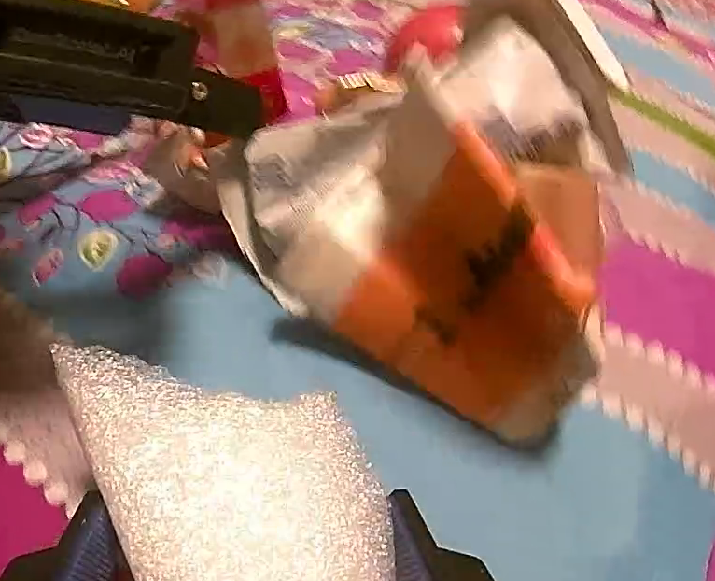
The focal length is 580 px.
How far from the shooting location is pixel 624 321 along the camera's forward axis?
8.94 inches

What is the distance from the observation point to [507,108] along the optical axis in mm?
182

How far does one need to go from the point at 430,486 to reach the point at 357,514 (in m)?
0.050

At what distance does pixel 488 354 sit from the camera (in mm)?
168

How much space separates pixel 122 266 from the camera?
21.0cm

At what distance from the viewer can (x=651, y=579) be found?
0.154 m

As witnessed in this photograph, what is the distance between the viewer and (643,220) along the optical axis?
28.3 centimetres

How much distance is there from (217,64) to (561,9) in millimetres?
141

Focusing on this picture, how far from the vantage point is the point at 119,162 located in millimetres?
254

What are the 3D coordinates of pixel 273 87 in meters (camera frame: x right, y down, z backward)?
(-0.035, -0.093, -0.251)

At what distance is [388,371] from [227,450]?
0.078m

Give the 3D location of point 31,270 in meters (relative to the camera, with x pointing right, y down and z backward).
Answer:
(-0.128, -0.011, -0.204)

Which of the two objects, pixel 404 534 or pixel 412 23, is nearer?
pixel 404 534

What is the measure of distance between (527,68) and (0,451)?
22.0 cm

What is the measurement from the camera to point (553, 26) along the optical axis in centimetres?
18.9

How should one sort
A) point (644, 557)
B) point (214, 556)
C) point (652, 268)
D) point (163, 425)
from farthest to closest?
point (652, 268)
point (644, 557)
point (163, 425)
point (214, 556)

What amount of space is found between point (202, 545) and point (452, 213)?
10.9 centimetres

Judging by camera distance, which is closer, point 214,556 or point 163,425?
point 214,556

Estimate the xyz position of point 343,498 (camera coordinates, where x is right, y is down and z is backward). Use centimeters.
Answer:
(-0.2, 4.7, -12.5)

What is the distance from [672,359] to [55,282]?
0.253 meters

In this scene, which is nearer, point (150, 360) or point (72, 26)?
point (72, 26)

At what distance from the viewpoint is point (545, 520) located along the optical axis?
164 mm

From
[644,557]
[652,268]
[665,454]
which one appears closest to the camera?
[644,557]
